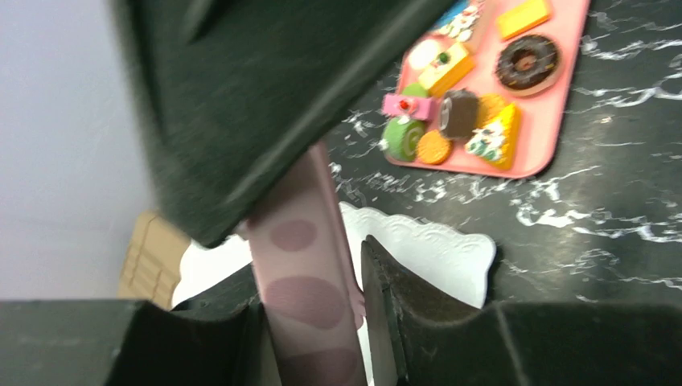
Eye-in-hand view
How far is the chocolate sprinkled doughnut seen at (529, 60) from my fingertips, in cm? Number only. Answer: 37.5
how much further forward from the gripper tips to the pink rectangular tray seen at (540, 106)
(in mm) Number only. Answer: 248
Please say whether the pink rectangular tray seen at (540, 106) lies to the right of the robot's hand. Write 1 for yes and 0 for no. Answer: 1
